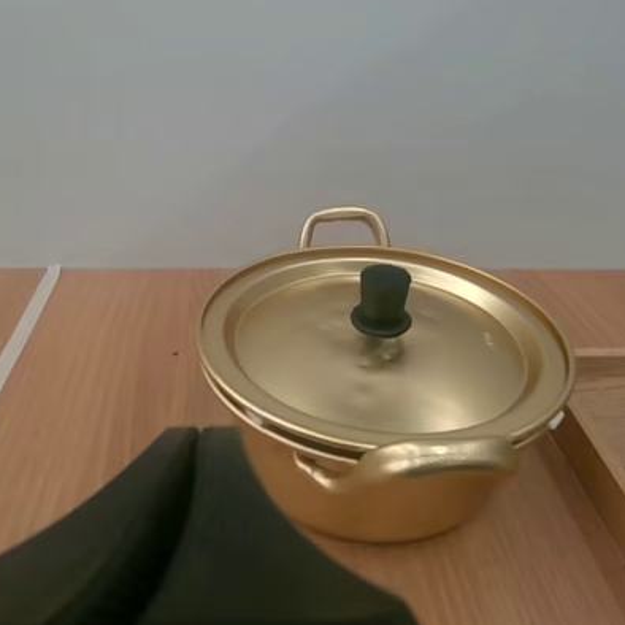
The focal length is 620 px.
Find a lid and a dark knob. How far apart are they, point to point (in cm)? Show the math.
Lid: at (362, 348), depth ≈ 27.3 cm
Dark knob: at (379, 316), depth ≈ 27.8 cm
Gap in the image plane ≈ 1.6 cm
Depth gap = 27.8 - 27.3 = 0.5 cm
Distance = √(gap in the image plane² + depth gap²) = √(1.6² + 0.5²) = 1.7 cm
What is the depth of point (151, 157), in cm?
44.8
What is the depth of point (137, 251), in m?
0.487
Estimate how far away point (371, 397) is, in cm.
24.9
